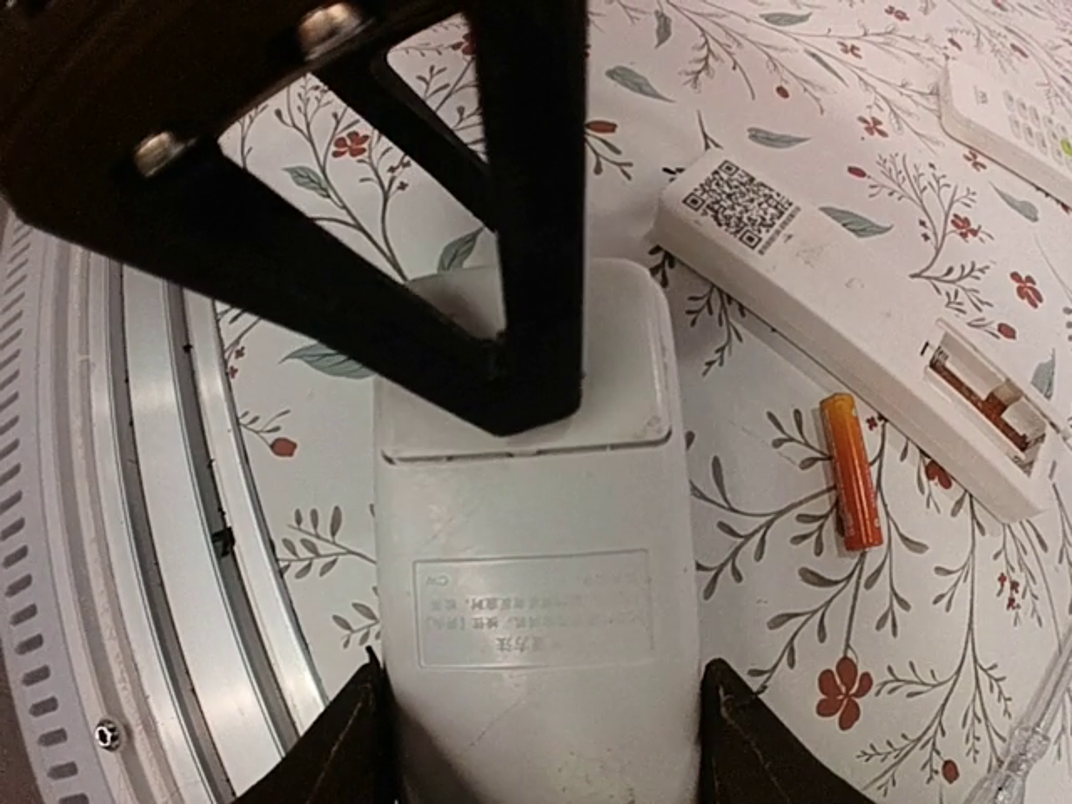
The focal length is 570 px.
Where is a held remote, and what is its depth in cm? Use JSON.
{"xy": [536, 553], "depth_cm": 8.8}
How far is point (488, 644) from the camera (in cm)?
8.5
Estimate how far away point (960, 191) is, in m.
0.18
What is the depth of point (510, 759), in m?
0.08
